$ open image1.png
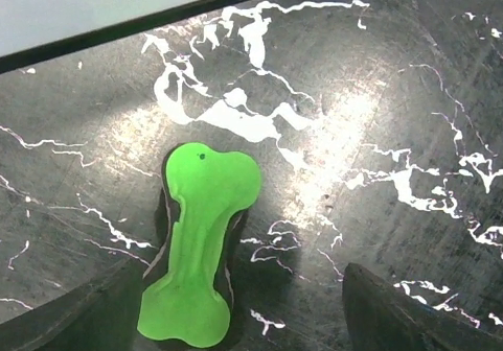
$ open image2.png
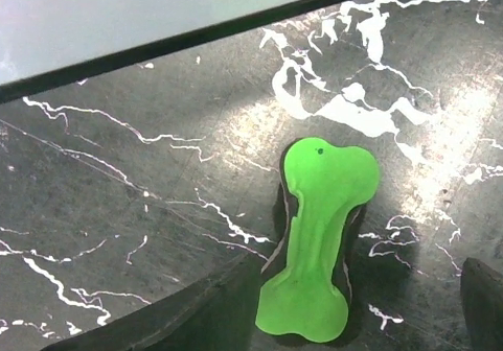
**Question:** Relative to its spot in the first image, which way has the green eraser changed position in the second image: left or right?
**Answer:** right

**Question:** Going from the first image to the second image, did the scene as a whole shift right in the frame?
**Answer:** yes

